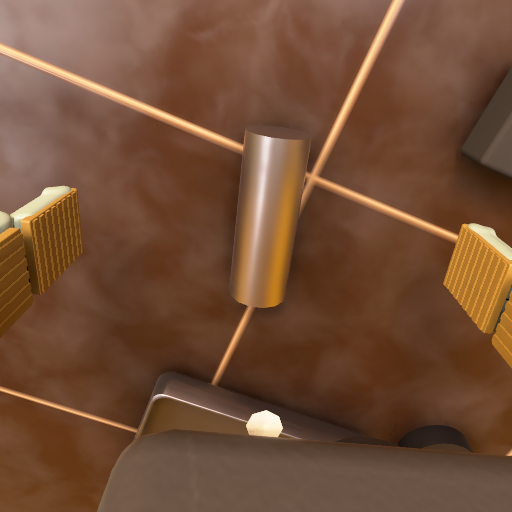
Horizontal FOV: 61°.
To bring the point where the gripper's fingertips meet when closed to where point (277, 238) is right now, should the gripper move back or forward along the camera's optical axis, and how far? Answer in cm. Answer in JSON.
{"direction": "forward", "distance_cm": 3.5}

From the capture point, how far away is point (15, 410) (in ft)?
1.153

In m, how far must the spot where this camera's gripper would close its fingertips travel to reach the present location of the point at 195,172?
0.081

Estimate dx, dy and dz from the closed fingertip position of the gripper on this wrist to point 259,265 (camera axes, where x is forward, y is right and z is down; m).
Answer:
(0.041, -0.004, 0.014)

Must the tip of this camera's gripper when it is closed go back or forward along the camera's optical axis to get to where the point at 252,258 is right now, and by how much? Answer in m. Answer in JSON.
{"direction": "forward", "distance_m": 0.040}

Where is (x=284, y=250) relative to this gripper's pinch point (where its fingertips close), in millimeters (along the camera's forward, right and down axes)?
(41, 11, 6)

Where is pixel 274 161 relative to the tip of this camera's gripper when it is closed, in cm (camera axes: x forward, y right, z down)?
(1.5, 0.4, -3.9)

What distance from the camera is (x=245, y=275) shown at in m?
0.252

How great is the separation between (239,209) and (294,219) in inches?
1.24

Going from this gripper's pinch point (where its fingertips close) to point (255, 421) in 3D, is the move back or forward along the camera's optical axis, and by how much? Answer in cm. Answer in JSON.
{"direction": "back", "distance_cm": 17.7}

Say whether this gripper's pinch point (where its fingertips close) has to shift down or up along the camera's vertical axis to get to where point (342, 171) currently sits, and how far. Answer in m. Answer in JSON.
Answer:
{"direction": "up", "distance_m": 0.041}

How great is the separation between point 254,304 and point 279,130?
101mm

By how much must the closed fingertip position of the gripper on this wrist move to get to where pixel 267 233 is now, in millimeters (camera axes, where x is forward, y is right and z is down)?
(32, 1, -3)

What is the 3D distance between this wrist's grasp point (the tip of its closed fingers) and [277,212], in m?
0.031

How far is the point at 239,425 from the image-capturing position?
1.136 ft

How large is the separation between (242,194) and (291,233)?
3.6 centimetres

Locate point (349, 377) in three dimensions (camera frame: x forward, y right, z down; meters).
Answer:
(0.325, 0.071, 0.092)

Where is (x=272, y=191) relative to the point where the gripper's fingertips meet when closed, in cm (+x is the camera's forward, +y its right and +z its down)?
(2.2, 0.3, -2.5)

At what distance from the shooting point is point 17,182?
0.874 ft

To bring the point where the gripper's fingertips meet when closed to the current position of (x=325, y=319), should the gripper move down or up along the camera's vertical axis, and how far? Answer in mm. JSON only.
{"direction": "down", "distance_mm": 54}
